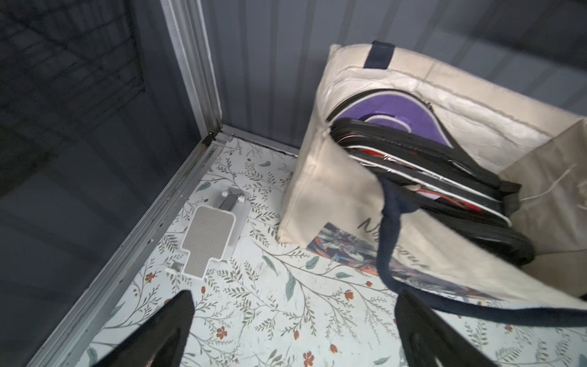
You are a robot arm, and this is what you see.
Estimate depth: pixel [452, 126]. Measure in inches.
11.8 in.
Please identify which of pixel [509, 17] and pixel [236, 150] is nearest the camera.
Pixel [509, 17].
What distance separates pixel [364, 177] from the camera (inches)?
6.5 in.
Is pixel [235, 294] in excess of 30 in from the lens? Answer yes or no.
No.
Where along the depth axis is pixel [417, 159], counting from the camera (inches)?
11.0 in.
How far from pixel [417, 159] is pixel [241, 68] (inches)?
14.0 in.
Between pixel [509, 17] and pixel [364, 177], what's the distance (inches)?
12.0 in.
